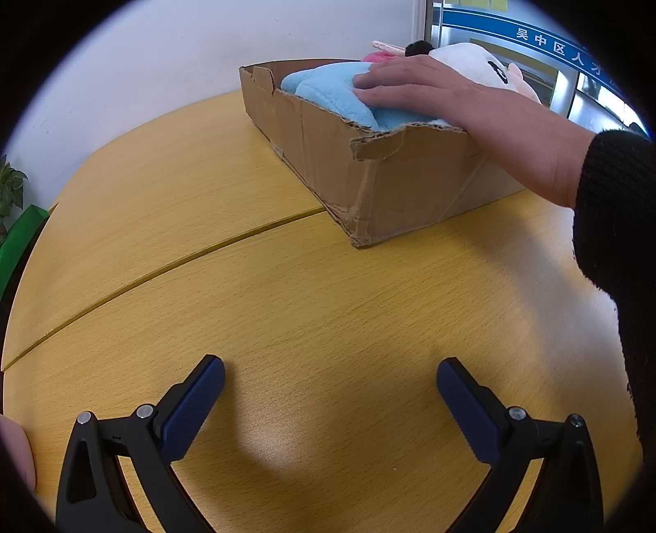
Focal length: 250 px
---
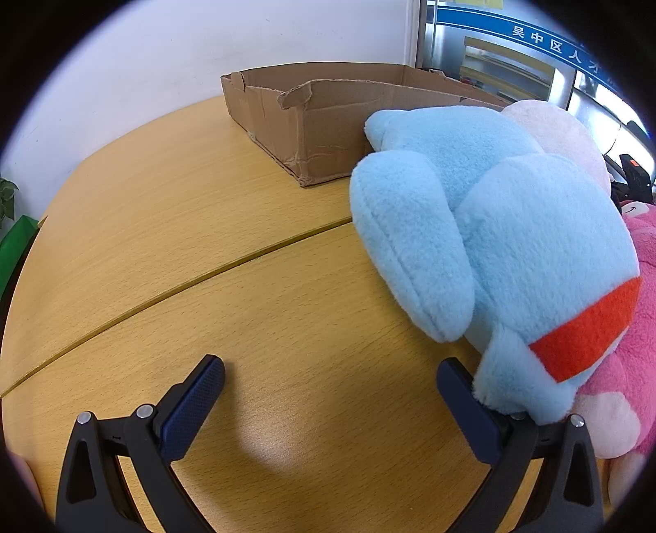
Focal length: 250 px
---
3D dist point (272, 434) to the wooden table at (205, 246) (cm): 13.7
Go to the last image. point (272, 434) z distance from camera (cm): 10.6
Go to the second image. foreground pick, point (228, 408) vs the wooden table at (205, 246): point (228, 408)
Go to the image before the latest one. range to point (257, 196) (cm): 21.5
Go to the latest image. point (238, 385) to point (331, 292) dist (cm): 7.6
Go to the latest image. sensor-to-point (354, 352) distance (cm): 13.2
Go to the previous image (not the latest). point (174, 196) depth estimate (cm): 22.2
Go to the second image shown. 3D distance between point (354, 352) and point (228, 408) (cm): 7.5
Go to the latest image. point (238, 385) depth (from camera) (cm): 12.0
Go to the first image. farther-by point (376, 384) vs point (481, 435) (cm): 7.1
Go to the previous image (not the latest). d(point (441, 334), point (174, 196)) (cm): 28.0
